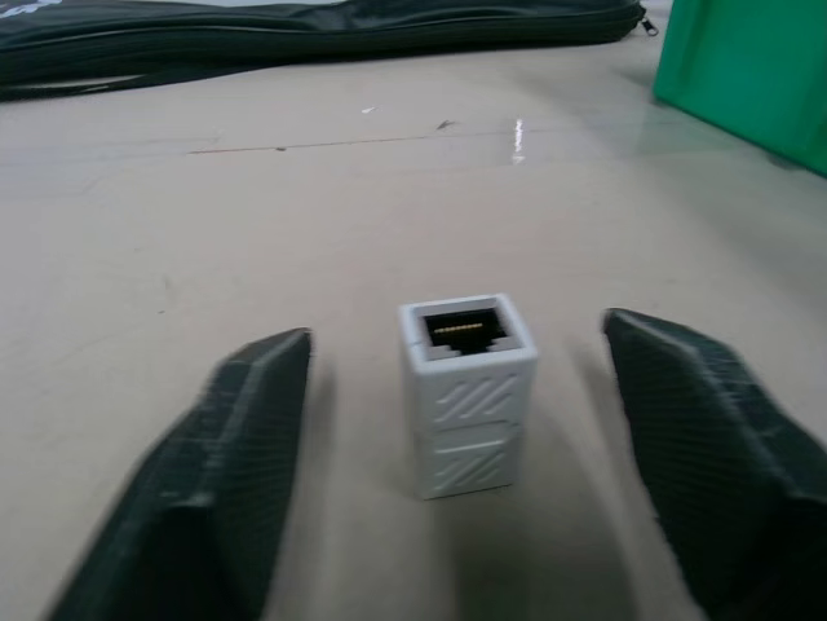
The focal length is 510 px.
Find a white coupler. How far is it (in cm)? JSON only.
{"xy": [468, 393], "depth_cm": 8.1}
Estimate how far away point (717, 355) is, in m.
0.072
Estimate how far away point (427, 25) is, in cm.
32.9
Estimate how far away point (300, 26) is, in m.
0.326
